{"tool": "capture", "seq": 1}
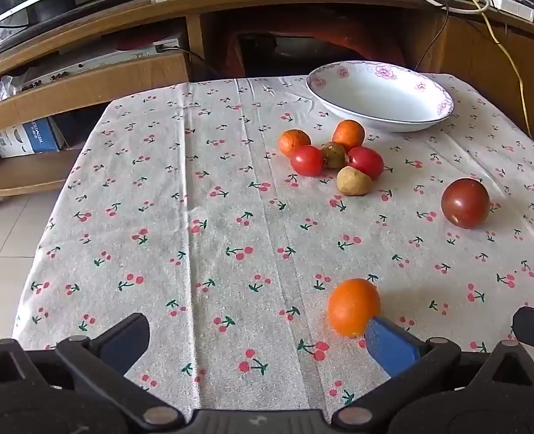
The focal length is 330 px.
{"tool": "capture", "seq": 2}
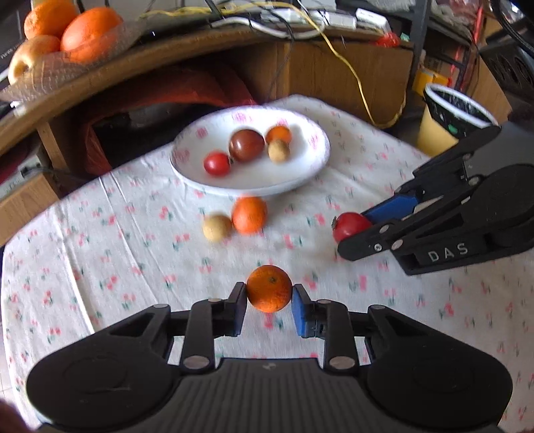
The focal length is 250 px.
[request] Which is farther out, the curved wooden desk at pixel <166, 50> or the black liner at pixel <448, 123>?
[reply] black liner
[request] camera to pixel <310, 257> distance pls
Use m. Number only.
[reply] 0.212
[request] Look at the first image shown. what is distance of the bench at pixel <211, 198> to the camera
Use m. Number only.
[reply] 0.277
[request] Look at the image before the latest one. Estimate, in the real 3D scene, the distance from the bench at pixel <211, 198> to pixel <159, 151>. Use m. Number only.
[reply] 0.099
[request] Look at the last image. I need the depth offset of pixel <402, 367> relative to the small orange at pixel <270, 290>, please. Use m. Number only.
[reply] -0.095
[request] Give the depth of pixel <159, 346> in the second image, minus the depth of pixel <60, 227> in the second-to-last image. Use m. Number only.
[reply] -0.182
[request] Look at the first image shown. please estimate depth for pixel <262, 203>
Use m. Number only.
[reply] 0.270
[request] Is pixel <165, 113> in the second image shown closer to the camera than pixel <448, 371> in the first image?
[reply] nope
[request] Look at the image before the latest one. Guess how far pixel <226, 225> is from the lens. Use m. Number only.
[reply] 0.252
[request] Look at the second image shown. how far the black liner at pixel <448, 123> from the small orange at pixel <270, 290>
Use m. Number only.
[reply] 0.694
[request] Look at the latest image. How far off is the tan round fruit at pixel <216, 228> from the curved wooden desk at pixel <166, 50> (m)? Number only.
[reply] 0.249
